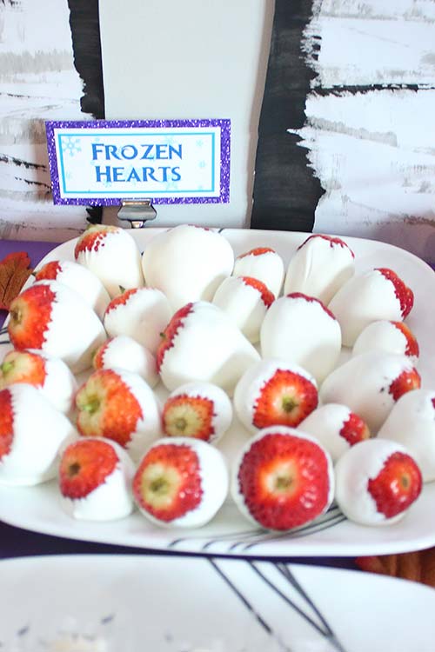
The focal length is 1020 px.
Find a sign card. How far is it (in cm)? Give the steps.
Pixel: (140, 161)
Edge pixels: (50, 161), (229, 161)
Size in pixels = 229 - 50 = 179 px
Actual size ~ 9.6 cm
Depth = focal length * actual size / size in pixels = 1020 * 9.6 / 179 = 54.7 cm
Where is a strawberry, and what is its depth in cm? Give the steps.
Pixel: (284, 479)
Edge pixels: (284, 427), (284, 529)
Size in pixels = 529 - 427 = 102 px
Actual size ~ 3.9 cm
Depth = focal length * actual size / size in pixels = 1020 * 3.9 / 102 = 39.0 cm
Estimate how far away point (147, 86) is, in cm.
53.5
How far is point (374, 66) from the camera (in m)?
0.523
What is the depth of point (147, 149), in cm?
54.4
